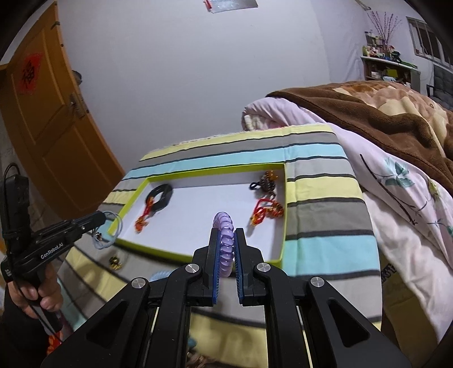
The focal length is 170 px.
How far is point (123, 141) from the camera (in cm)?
122.7
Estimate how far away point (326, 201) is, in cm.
20.4
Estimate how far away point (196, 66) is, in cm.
102.9
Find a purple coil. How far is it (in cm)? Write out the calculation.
Position in the image: (225, 241)
Edges: (221, 211), (230, 272)
Span in pixels = sqrt((230 - 221)^2 + (272 - 211)^2) = 62 px
Real span ≈ 4.5 cm
Depth = focal length * real span / span in pixels = 170 * 4.5 / 62 = 12.3 cm
